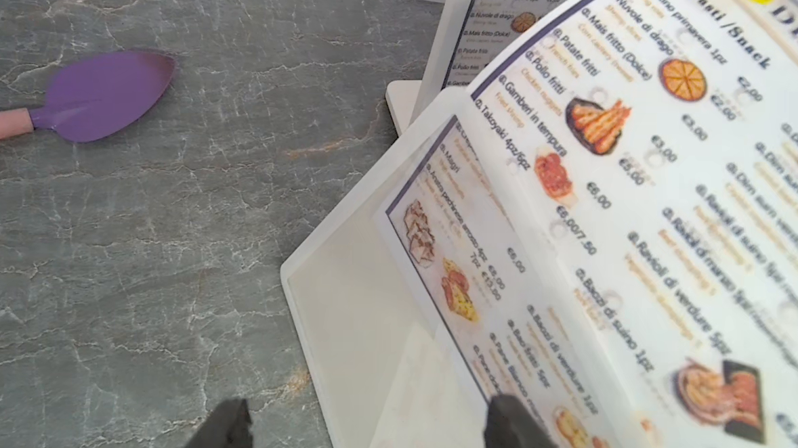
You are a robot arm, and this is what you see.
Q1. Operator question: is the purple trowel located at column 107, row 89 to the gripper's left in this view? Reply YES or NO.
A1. YES

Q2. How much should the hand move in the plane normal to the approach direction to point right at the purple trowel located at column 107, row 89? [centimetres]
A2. left by 20.6 centimetres and down by 2.8 centimetres

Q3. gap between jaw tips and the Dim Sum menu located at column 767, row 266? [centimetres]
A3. 13.9 centimetres

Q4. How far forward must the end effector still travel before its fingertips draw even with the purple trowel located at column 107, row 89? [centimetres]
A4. 29.9 centimetres

